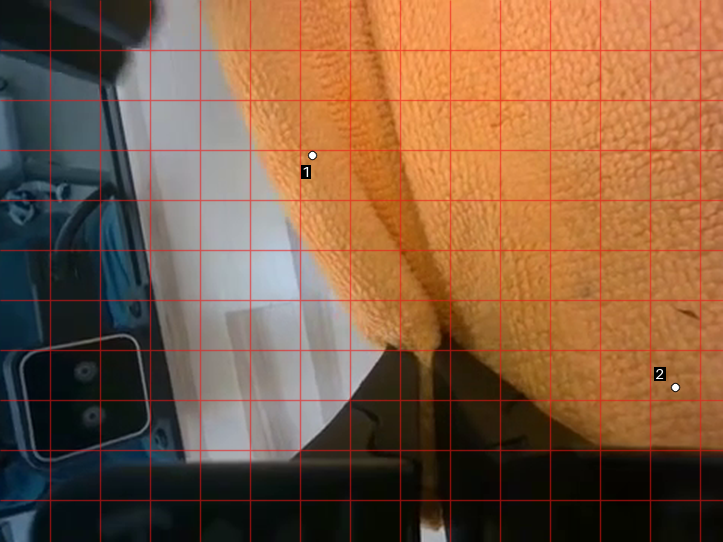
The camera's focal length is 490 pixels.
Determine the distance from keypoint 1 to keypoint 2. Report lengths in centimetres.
7.6 cm
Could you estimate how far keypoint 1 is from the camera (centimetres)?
10.0 cm
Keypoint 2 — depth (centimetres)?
7.3 cm
